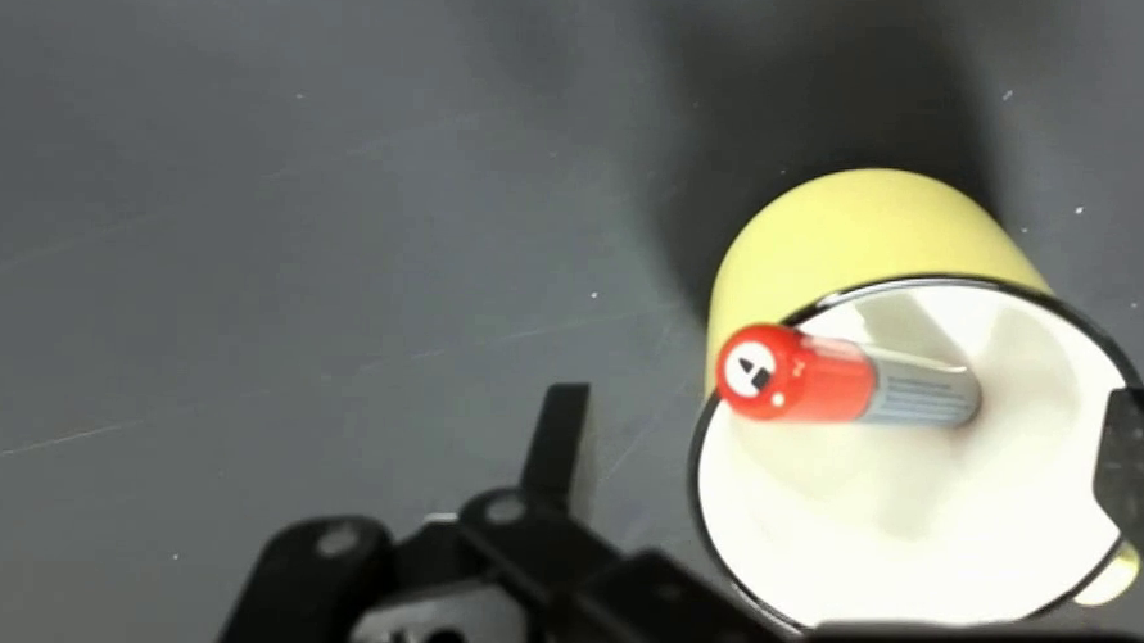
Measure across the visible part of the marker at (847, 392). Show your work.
True size ≈ 1.5 cm
Edges: (845, 421), (852, 343)
Size in pixels = √((852 - 845)² + (421 - 343)²) = 78 px
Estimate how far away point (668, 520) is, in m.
0.313
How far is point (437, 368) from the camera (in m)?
0.290
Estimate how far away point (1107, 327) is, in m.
0.275
